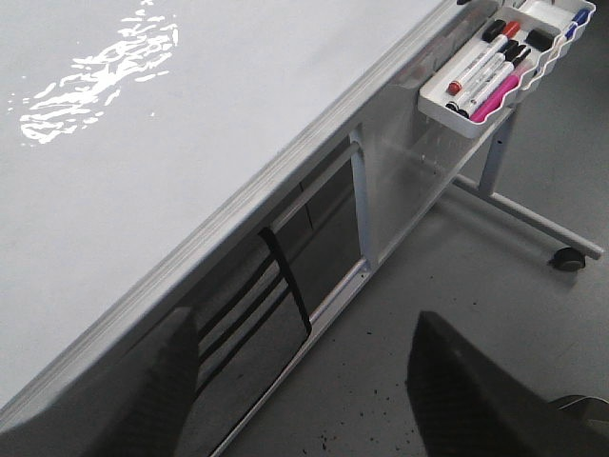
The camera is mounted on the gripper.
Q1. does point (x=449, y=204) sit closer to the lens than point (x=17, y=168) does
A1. no

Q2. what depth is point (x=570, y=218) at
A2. Around 119.4 centimeters.

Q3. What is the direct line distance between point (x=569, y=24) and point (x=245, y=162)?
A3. Straight line: 46.9 centimeters.

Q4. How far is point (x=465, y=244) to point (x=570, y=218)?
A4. About 26.9 centimeters, straight-line.

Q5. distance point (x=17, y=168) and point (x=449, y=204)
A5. About 114.2 centimeters, straight-line.

